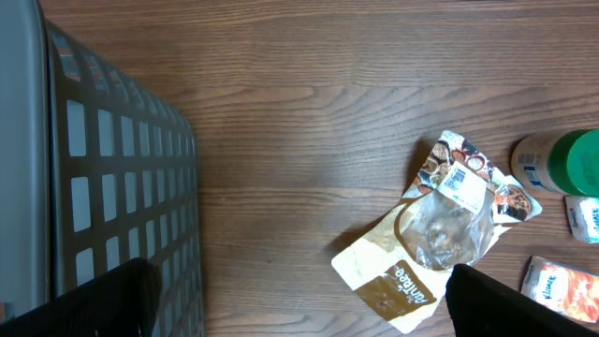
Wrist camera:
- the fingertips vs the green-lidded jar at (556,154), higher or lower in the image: lower
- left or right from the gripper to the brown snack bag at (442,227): right
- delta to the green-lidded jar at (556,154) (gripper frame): 25 cm to the right / 4 cm down / 20 cm forward
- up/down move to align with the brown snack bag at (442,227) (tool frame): 14 cm down
